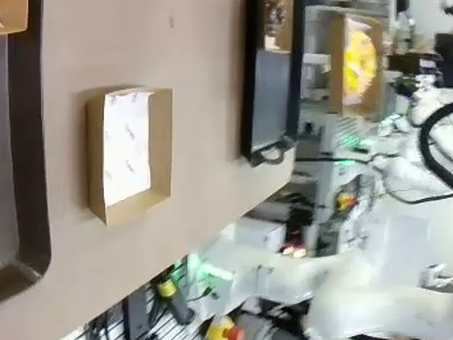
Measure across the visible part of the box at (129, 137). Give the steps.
Physical size ≈ 15.4 cm
Opposite edges: (129, 89), (129, 220)
Size in the image = 220 − 89 = 131 px
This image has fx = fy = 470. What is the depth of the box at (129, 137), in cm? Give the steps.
Distance from the camera = focal length × physical size ÷ size in the image = 470 × 15.4 ÷ 131 = 55.3 cm
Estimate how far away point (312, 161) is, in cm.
245.7
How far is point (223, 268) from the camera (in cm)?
109.3
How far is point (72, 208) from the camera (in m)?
0.480
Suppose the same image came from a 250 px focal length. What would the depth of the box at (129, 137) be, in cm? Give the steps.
Distance from the camera = focal length × physical size ÷ size in the image = 250 × 15.4 ÷ 131 = 29.4 cm
